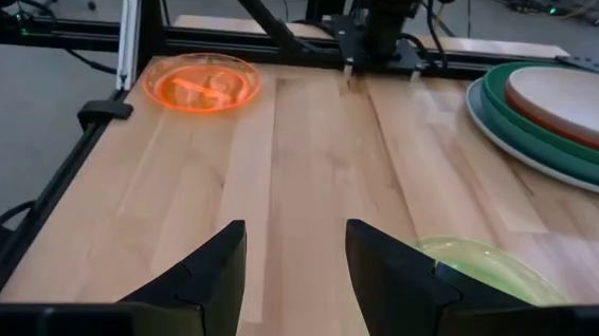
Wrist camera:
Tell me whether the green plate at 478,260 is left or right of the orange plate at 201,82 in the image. Right.
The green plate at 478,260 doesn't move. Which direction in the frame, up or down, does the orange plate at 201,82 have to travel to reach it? Down.
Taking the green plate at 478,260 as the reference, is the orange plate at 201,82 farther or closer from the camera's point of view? Farther.
